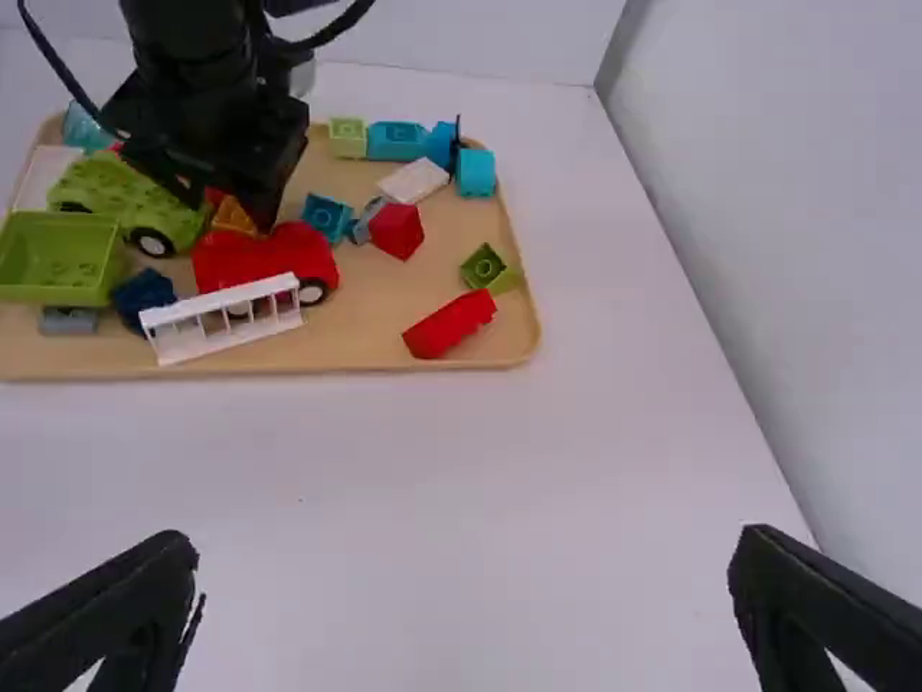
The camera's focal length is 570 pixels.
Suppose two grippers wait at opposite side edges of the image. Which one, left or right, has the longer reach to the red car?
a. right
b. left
a.
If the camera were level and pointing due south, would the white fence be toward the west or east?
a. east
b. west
a.
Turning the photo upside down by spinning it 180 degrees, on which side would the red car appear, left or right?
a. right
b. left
a.
